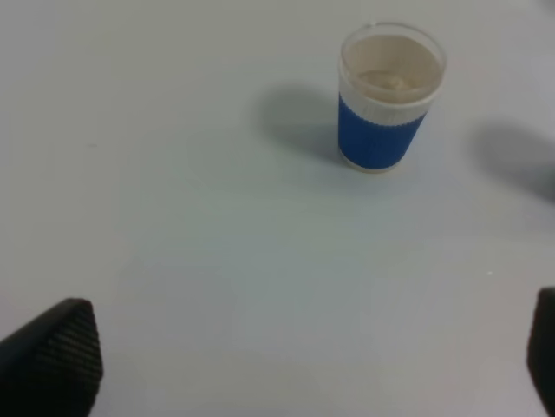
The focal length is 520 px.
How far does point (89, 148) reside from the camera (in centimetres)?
42.2

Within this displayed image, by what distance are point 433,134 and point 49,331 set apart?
385mm

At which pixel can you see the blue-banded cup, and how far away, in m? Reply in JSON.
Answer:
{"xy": [386, 99], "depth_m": 0.333}

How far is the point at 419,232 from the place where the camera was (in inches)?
15.27

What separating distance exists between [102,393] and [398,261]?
21.3 cm

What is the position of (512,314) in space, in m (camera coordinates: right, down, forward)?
(0.154, 0.068, 0.356)

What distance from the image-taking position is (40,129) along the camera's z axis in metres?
0.431

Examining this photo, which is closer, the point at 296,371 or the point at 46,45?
the point at 296,371

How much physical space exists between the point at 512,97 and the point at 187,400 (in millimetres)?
362

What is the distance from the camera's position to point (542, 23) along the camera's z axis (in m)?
0.517

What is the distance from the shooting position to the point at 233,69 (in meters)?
0.472

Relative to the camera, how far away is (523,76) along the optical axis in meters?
0.475

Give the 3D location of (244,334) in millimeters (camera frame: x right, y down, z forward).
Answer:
(-24, 80, 344)

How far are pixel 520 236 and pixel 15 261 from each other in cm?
36.1

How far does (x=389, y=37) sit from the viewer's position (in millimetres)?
350

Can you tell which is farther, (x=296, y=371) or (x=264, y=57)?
(x=264, y=57)

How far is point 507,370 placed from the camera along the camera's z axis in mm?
335
